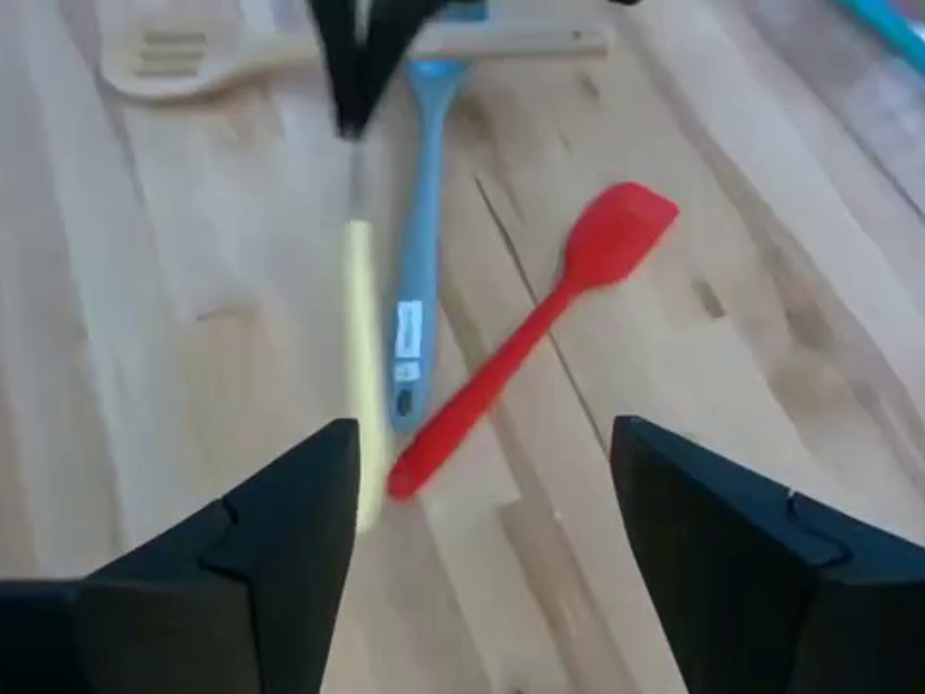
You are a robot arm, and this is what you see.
end effector to the red spatula at pixel <530, 338> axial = 7.7 inches
left or right from the jaws to the blue spatula at pixel <413, 251> = left
forward reach from the gripper tips to the blue spatula at pixel <413, 251> = 8.5 inches
the red spatula at pixel <530, 338> lateral side relative to the gripper = right
